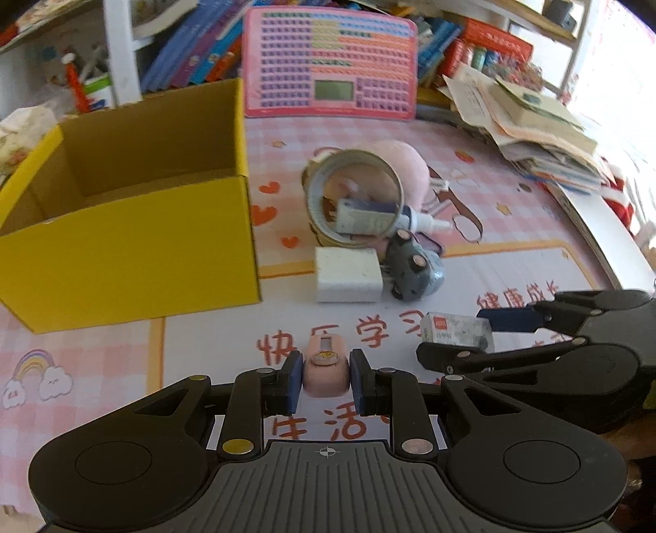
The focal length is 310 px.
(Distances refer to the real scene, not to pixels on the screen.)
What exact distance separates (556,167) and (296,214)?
1.597ft

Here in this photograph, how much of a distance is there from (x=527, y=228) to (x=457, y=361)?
31.7cm

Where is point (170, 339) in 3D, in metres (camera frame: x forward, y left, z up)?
(0.215, 0.124, -0.044)

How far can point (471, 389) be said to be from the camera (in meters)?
0.085

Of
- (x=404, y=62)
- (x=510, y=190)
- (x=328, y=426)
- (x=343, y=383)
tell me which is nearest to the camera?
(x=343, y=383)

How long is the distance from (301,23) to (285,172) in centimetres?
31.3

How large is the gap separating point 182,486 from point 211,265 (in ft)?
0.543

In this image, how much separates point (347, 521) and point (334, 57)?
23.01 inches

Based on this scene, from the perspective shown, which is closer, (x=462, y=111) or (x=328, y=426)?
(x=328, y=426)

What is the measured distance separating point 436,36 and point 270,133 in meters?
0.432

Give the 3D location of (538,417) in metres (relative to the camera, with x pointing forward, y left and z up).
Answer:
(0.061, -0.055, -0.035)

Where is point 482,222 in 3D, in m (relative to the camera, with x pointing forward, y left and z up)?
(0.346, -0.193, 0.077)

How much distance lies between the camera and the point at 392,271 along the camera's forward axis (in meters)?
0.253

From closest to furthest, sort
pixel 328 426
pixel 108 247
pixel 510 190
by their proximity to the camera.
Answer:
pixel 108 247 < pixel 328 426 < pixel 510 190

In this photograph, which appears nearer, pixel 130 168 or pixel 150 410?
pixel 150 410

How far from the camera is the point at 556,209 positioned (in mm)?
404

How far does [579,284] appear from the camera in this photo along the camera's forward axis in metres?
0.303

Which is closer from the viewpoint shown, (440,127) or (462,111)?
(462,111)

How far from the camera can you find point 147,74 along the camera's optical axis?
423mm

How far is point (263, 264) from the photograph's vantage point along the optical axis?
26.9cm

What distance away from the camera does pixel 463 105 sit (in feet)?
1.459

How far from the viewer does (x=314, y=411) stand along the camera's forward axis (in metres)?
0.197

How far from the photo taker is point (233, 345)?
0.219 meters
